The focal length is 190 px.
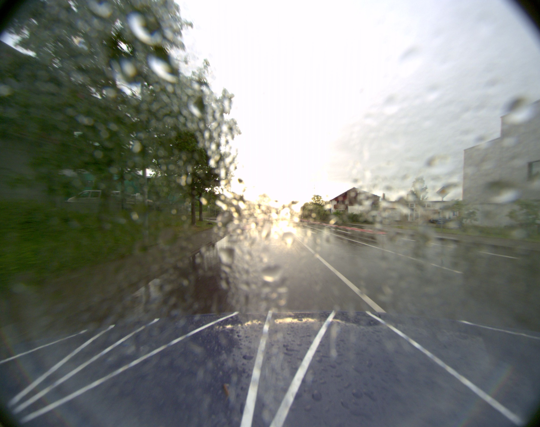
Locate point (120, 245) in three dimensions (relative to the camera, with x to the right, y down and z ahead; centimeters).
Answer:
(-517, 101, 652)

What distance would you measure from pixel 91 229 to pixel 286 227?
15.2 m

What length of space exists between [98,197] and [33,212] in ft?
5.85

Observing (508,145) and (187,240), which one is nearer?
(187,240)

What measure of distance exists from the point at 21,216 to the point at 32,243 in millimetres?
1314

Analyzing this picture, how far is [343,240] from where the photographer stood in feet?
36.6

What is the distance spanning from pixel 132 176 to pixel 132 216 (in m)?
8.98

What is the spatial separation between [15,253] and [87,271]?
1.45m

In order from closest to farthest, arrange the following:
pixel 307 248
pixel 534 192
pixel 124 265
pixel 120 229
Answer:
pixel 124 265 → pixel 307 248 → pixel 120 229 → pixel 534 192

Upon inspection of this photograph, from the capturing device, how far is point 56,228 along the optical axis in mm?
6037

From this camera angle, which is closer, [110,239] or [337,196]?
[110,239]

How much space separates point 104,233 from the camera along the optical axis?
6.74 m

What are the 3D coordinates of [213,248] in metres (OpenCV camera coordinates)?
(-2.73, 1.56, 8.92)

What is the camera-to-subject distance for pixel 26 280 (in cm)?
380

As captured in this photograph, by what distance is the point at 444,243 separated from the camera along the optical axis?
976cm

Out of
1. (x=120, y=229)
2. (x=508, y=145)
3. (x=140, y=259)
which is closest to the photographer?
(x=140, y=259)

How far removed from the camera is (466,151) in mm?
25587

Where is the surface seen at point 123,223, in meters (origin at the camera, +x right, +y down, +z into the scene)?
(-8.40, 0.43, 10.82)

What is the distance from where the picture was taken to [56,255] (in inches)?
183

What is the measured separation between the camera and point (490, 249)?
26.3 ft

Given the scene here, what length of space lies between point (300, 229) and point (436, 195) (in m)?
10.3

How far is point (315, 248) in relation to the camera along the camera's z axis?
839 centimetres

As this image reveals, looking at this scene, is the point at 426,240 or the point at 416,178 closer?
the point at 426,240
